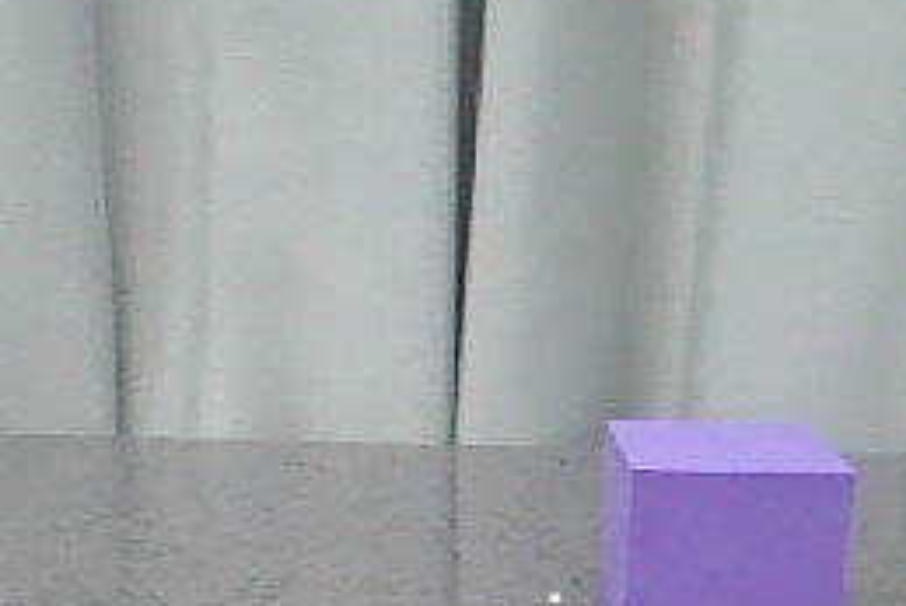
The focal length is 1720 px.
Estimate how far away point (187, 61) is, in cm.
68.1
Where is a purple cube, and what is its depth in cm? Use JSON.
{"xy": [722, 513], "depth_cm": 46.3}
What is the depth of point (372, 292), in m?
0.704
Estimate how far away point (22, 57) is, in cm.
66.8
